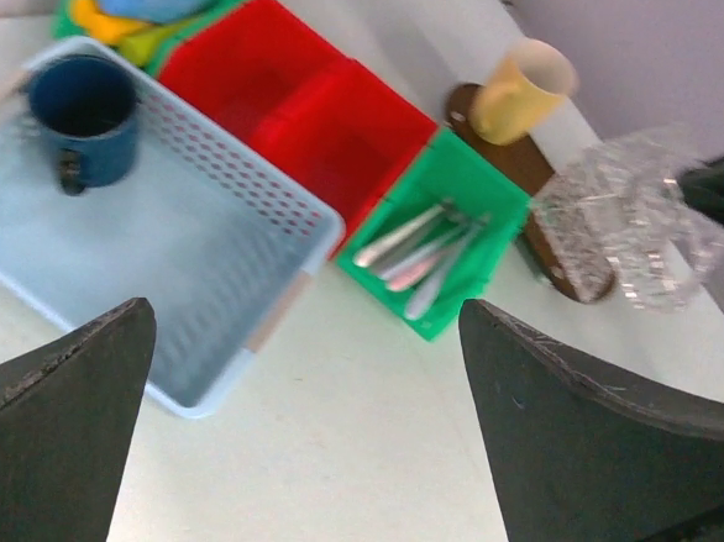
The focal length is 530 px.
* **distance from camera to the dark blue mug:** 47.5 cm
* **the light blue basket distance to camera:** 50.3 cm
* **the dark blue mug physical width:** 8.6 cm
